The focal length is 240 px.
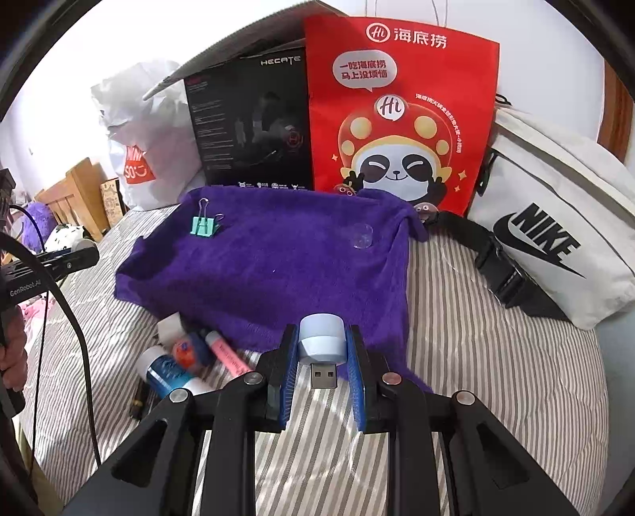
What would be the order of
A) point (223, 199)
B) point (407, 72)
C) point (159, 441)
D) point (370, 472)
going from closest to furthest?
1. point (159, 441)
2. point (370, 472)
3. point (407, 72)
4. point (223, 199)

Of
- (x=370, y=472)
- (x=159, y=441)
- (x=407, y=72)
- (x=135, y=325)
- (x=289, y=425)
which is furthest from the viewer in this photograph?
(x=135, y=325)

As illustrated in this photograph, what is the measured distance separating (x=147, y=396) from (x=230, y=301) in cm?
13.4

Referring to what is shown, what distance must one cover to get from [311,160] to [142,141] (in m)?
0.28

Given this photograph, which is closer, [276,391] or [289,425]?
[276,391]

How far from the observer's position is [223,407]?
6.2cm

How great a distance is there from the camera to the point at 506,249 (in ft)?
0.83

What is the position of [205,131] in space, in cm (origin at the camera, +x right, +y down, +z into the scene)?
(-19.2, -22.7, 32.1)

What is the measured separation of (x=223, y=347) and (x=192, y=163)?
349 millimetres

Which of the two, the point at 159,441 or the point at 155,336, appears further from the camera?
the point at 155,336

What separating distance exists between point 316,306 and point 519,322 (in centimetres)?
23.3

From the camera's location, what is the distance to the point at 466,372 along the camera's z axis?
179mm

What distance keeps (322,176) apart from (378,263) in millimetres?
150

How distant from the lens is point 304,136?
0.30 m

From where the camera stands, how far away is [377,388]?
0.08 m

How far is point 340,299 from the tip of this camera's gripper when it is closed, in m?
0.11

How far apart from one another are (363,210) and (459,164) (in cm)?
14.3

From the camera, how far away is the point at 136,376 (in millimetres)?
182

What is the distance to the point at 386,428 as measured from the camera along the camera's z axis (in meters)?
0.07

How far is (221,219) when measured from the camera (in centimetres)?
34.3

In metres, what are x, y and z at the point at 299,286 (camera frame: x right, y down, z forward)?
(-0.023, 0.018, 0.251)

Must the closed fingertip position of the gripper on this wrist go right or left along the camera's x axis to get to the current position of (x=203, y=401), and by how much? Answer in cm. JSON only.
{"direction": "left", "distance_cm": 4.2}

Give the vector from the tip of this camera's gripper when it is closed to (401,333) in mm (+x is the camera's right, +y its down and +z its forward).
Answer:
(59, 12, 47)

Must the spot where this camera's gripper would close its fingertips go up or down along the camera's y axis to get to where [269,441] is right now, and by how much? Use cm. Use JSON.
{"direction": "down", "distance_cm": 9.7}

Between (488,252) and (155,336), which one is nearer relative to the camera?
(155,336)

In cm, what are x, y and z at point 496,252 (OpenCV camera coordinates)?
(19.9, -1.9, 22.9)

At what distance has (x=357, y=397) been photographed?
0.08m
